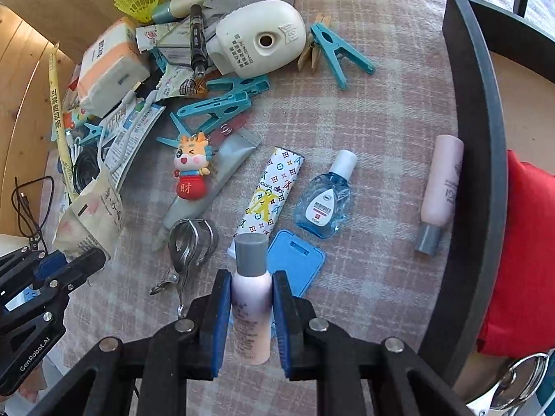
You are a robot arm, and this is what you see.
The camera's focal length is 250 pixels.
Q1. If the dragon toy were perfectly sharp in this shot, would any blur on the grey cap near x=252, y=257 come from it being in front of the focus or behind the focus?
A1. In front of the focus.

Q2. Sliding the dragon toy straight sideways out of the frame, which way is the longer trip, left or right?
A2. Right.

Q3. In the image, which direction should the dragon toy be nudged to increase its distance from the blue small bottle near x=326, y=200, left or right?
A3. Left.

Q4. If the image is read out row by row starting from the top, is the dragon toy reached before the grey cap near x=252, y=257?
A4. Yes.

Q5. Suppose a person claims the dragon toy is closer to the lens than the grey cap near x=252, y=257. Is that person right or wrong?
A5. Wrong.

